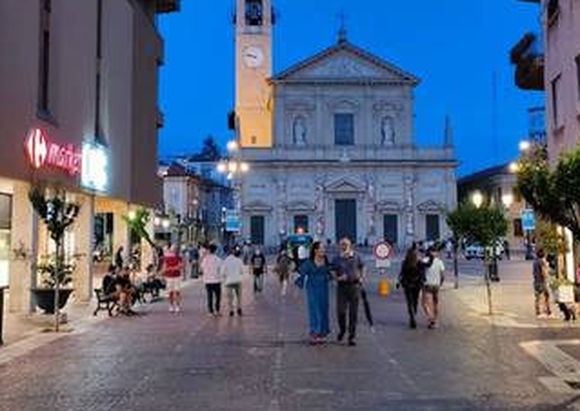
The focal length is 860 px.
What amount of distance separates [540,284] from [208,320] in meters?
8.05

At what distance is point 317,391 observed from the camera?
10.7m

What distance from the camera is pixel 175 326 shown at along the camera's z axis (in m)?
19.4

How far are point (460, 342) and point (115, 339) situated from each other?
6.64 m

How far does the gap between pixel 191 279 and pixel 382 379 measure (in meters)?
34.5

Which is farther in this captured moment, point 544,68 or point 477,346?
point 544,68

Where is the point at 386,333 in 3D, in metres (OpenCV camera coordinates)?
(1.94, 2.57, 17.66)

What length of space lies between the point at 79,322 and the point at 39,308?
140 inches

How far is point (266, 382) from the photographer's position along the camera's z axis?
37.5ft

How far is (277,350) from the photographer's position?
14.8 m

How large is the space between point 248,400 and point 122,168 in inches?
1061

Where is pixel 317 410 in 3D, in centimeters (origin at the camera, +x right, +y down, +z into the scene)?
(30, 222, 961)

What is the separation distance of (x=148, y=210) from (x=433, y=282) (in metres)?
25.8

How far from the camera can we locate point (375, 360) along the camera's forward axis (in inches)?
533

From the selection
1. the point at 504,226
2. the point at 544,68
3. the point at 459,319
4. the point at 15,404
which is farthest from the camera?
the point at 504,226

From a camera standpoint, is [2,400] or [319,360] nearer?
[2,400]

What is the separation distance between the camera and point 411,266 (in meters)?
18.9

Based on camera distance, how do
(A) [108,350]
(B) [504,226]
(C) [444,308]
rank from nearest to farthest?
1. (A) [108,350]
2. (C) [444,308]
3. (B) [504,226]

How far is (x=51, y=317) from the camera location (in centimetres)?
2169

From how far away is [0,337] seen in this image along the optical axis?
16.4 m

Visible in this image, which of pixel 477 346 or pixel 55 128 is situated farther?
pixel 55 128

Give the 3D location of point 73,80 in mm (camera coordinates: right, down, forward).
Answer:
(-6999, -4029, 27711)

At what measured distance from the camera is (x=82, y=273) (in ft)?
95.9
